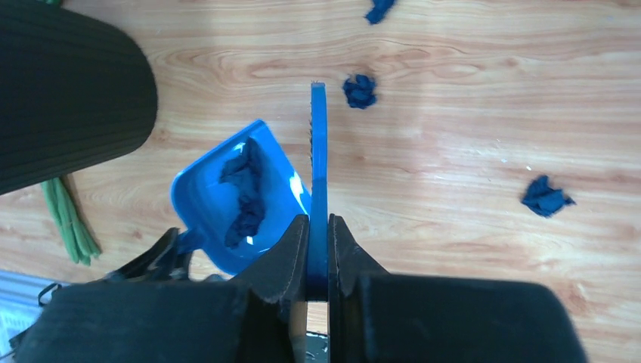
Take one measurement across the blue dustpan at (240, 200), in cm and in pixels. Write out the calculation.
Real span: about 12.7 cm
Edges: (180, 241), (291, 166)
Apparent span = sqrt((291 - 180)^2 + (241 - 166)^2) = 134 px
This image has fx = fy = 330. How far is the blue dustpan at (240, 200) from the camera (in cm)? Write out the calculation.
Depth = focal length * real span / apparent span = 330 * 12.7 / 134 = 31.3 cm
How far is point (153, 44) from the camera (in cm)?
42.0
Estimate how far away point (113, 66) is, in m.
0.365
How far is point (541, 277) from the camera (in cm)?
37.1
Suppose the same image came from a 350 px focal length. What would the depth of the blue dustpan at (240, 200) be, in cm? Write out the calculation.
Depth = focal length * real span / apparent span = 350 * 12.7 / 134 = 33.2 cm
